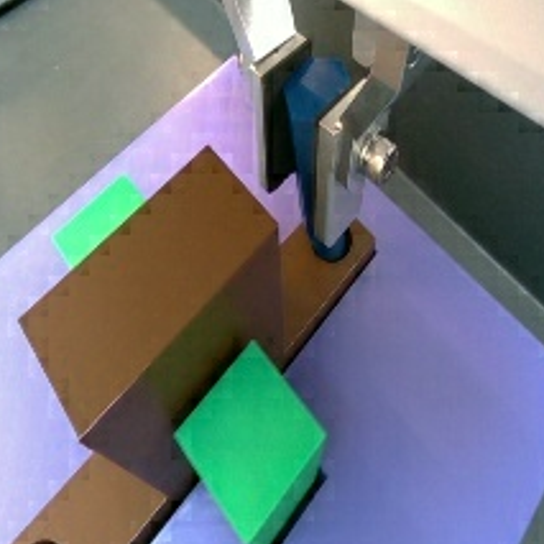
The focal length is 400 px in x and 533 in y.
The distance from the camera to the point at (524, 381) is 16 cm.
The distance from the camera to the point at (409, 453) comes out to 16 cm.
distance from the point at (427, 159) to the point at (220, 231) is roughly 20 cm
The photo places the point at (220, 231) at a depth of 10 cm.
